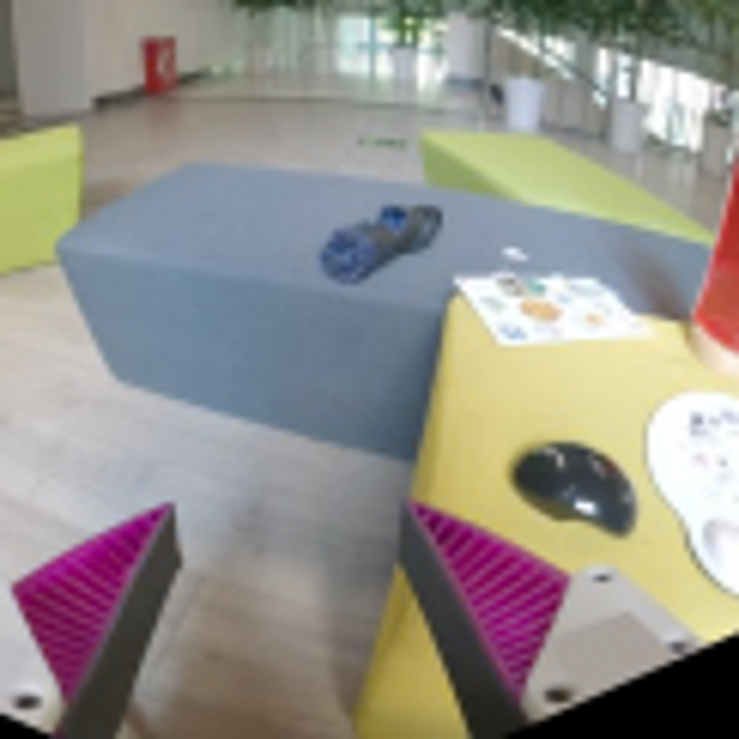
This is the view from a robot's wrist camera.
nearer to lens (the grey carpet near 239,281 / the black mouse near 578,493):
the black mouse
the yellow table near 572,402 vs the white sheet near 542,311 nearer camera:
the yellow table
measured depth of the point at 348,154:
9.2 feet
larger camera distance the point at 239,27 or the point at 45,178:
the point at 239,27
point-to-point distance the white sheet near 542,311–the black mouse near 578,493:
0.9 feet
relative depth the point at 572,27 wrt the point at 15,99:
-4.5 feet
